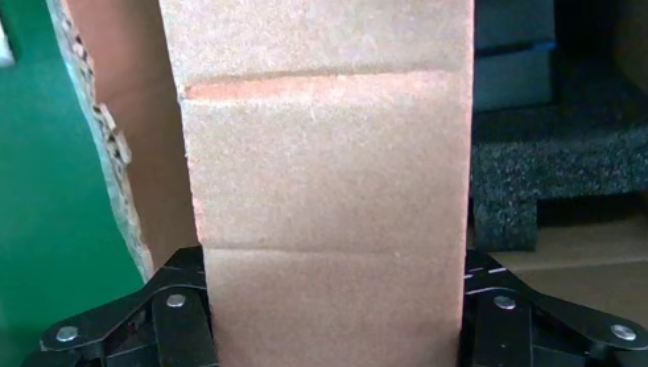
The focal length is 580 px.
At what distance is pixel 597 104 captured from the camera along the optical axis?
0.426m

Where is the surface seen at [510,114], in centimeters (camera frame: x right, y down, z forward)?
(13.7, -5.1, 44.2)

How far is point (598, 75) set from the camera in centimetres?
48.1

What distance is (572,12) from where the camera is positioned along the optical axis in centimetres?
55.7

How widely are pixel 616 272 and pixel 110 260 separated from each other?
119.8 cm

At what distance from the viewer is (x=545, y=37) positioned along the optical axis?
0.458 meters

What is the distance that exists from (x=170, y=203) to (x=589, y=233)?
299mm

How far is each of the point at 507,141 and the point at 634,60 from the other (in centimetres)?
14.0

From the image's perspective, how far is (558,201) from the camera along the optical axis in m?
0.483

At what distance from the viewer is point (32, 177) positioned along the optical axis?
1.287 m

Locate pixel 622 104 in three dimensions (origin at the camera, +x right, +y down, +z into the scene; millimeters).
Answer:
(204, -53, 415)

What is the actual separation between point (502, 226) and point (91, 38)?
0.944 feet

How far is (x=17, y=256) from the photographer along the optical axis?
140.0 cm

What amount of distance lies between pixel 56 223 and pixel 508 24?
1.191 meters

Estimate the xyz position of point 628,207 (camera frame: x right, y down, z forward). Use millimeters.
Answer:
(231, 19, 455)

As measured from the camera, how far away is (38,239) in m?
1.359

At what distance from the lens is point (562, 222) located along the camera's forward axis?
0.449 metres

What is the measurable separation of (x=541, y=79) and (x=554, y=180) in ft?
0.316
